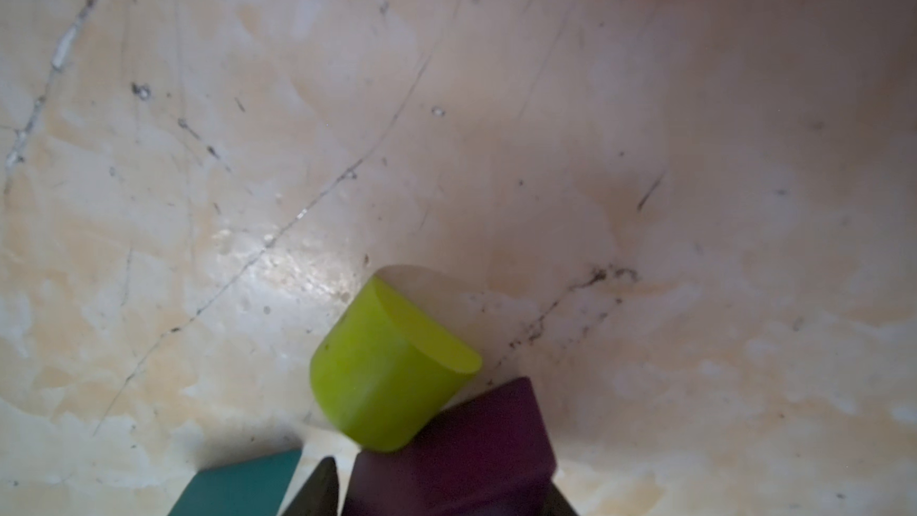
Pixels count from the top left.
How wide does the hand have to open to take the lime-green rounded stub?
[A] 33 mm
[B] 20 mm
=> A
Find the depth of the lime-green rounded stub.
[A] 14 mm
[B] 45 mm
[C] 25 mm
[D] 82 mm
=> D
